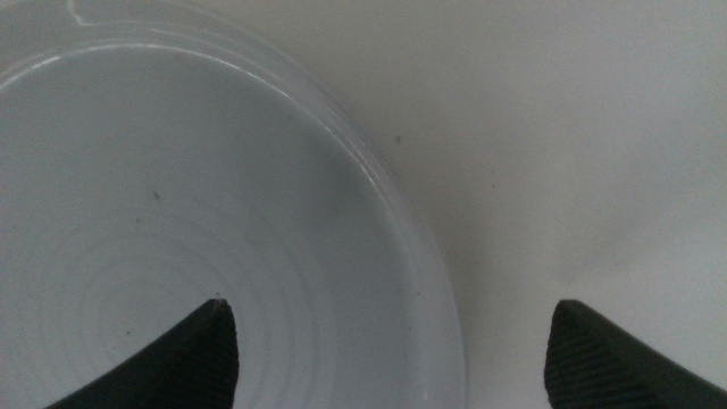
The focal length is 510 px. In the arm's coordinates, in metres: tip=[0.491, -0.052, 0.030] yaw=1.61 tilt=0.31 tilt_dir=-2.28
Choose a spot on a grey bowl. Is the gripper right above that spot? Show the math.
Grey bowl: at (172, 228)
Spot straight below the gripper: (405, 312)
Offset right in the picture ≈ -0.070 m
Offset up in the picture ≈ 0.018 m
Picture right, in the arm's axes = (cos(yaw), sin(yaw)) = (cos(1.61), sin(1.61)) = (-0.039, 0.999)
Picture up, in the arm's axes = (-sin(yaw), cos(yaw)) = (-0.999, -0.039)
Move = offset right * picture right + offset up * picture up = -0.070 * (-0.039, 0.999) + 0.018 * (-0.999, -0.039) = (-0.015, -0.071) m
Target = tip + move = (0.491, -0.052) + (-0.015, -0.071) = (0.476, -0.123) m
Distance to move = sqrt((-0.015)^2 + (-0.071)^2) = 0.073 m
Lined up (within 0.02 m)? 0.073 >= 0.02, so no
